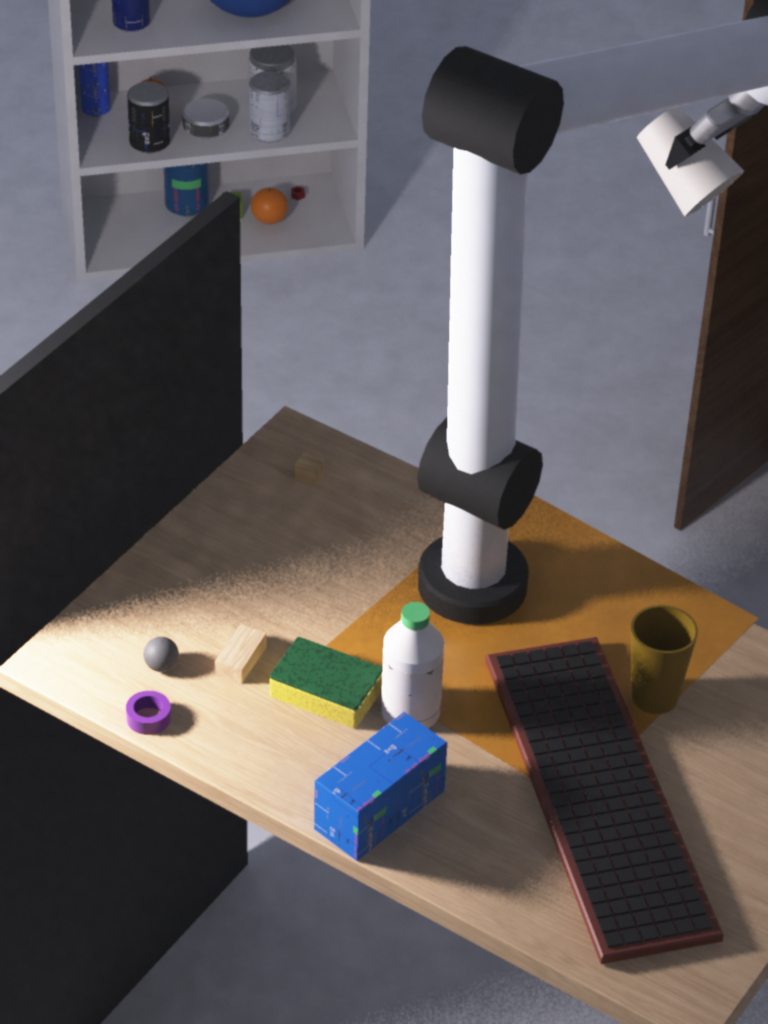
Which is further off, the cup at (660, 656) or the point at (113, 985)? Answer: The point at (113, 985).
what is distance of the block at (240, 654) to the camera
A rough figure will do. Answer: Roughly 3.0 metres.
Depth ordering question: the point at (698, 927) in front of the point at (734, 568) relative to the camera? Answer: Yes.
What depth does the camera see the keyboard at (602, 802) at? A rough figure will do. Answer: Roughly 2.9 metres.
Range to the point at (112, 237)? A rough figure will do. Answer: Roughly 5.1 metres.
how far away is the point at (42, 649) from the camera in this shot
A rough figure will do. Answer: Roughly 3.1 metres.
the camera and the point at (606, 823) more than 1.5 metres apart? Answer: Yes.
